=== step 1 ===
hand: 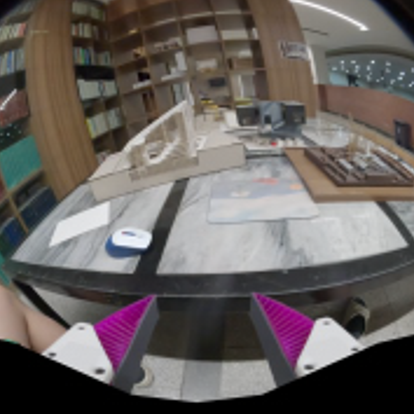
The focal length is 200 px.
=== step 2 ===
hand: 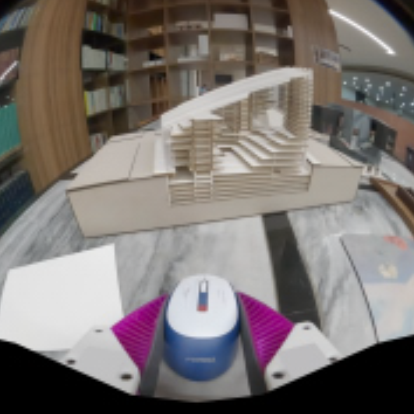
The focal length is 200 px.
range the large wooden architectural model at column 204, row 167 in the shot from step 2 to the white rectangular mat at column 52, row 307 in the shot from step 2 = 0.27 metres
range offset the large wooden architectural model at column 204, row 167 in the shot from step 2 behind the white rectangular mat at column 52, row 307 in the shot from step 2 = 0.10 metres
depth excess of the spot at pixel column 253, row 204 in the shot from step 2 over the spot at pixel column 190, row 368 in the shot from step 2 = 0.21 metres
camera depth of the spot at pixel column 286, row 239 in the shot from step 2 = 0.28 metres
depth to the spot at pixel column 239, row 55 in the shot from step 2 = 2.40 metres
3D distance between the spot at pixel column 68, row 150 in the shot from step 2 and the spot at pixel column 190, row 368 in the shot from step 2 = 1.70 metres
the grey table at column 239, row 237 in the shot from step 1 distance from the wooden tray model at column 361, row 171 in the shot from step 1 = 0.46 metres
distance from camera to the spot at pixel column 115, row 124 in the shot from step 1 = 2.46 metres
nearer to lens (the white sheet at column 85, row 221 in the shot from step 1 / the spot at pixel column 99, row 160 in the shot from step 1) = the white sheet at column 85, row 221 in the shot from step 1
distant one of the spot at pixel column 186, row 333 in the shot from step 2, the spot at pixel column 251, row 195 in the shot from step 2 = the spot at pixel column 251, row 195 in the shot from step 2
